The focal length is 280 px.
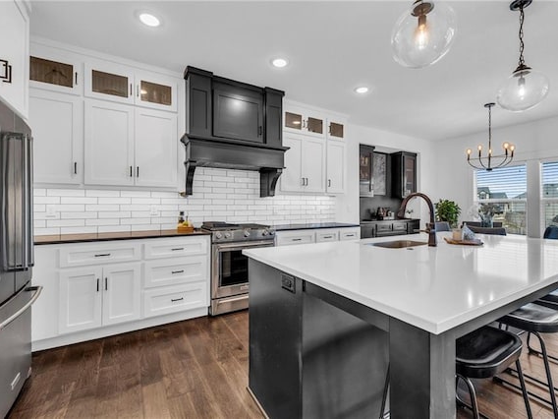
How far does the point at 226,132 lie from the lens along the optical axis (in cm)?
333

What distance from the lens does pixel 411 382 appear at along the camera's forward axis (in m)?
0.76

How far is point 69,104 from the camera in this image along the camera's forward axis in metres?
2.69

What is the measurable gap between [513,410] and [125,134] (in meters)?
3.74

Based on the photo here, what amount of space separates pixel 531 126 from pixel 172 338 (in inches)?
248

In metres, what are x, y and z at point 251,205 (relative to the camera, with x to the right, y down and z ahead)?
(-0.37, -0.06, 4.00)

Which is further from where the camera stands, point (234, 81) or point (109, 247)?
point (234, 81)

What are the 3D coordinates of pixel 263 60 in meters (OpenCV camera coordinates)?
(-0.15, -1.53, 2.92)

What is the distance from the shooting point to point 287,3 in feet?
6.87

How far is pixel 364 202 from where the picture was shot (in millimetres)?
5701

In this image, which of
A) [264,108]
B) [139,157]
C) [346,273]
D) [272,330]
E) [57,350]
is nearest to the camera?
[346,273]

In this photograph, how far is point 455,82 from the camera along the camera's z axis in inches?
129

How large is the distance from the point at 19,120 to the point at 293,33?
2069 millimetres

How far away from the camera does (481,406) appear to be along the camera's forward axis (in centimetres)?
163

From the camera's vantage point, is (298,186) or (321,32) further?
(298,186)

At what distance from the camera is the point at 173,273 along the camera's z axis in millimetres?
2880

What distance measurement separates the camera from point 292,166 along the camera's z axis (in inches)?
159

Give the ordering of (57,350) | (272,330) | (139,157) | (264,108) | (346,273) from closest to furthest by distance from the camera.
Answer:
(346,273) → (272,330) → (57,350) → (139,157) → (264,108)

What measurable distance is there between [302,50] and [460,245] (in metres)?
2.22

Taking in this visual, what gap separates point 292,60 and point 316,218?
98.8 inches

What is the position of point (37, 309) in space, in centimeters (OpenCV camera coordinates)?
(-191, 79, 232)

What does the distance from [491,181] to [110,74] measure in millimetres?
6436

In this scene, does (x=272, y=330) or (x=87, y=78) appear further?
(x=87, y=78)
